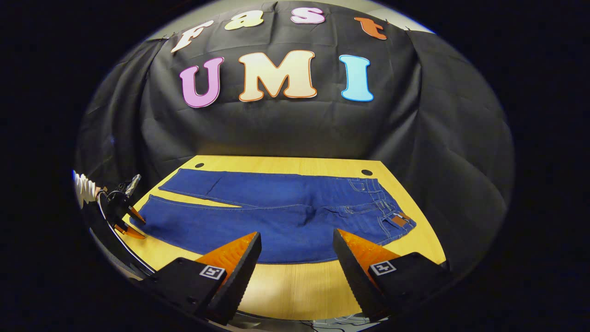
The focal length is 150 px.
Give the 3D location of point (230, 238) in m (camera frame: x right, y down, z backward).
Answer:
(-0.167, 0.200, -0.316)

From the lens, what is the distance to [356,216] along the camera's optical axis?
0.383m

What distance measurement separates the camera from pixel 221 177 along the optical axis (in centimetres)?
57.9

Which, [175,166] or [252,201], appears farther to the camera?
[175,166]

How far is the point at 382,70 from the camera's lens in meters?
0.526

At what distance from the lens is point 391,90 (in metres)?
0.584

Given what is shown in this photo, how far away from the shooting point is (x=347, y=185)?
52.7 centimetres

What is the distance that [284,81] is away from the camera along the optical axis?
0.566 metres

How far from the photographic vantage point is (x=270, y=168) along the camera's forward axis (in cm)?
67.0

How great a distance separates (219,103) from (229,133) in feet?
0.617

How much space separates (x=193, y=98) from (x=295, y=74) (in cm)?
53.0

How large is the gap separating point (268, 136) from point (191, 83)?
0.567 m

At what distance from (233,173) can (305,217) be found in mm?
396

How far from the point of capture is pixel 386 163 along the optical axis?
2.652ft

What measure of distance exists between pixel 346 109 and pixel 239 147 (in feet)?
1.950

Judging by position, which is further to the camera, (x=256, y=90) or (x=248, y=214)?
(x=256, y=90)

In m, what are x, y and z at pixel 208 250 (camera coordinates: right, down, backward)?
(-0.214, 0.224, -0.267)

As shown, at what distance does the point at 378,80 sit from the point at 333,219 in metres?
0.800

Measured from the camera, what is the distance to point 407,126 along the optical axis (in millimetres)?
687

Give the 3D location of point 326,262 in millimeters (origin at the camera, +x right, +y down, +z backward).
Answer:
(69, 238, -269)
